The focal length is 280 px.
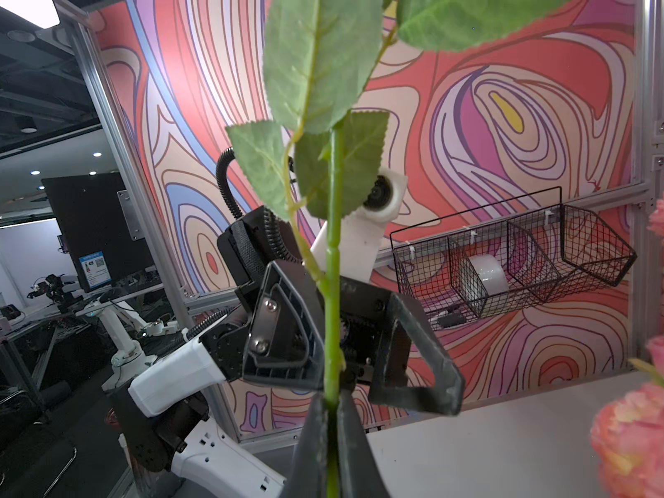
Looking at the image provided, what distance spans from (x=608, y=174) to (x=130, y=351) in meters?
1.548

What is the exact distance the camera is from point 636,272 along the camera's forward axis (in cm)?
63.7

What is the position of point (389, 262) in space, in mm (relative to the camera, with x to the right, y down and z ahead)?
(125, 27, 610)

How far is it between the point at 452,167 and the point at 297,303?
553 mm

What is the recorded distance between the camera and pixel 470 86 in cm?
55.2

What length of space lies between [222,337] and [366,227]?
7.56 inches

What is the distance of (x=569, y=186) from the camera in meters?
0.598

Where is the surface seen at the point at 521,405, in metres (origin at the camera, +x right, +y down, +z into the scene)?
(0.420, 0.325, 0.624)

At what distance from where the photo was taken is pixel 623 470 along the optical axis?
0.409 ft

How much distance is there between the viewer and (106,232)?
63.5 centimetres

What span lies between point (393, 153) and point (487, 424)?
0.577 m

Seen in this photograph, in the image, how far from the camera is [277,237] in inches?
9.69

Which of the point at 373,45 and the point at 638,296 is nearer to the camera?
the point at 373,45

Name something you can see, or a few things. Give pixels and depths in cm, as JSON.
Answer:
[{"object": "counter", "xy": [506, 430], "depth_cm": 58.1}]

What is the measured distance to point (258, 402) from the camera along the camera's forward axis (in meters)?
0.713

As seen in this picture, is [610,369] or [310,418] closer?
[310,418]

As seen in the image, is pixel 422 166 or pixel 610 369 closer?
pixel 422 166

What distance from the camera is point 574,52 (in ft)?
1.777
